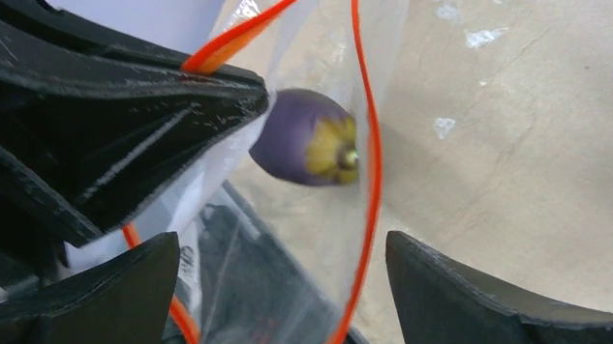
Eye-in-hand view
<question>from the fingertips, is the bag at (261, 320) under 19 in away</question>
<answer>yes</answer>
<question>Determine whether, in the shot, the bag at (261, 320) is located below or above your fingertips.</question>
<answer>below</answer>
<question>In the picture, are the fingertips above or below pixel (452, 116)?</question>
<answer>below</answer>
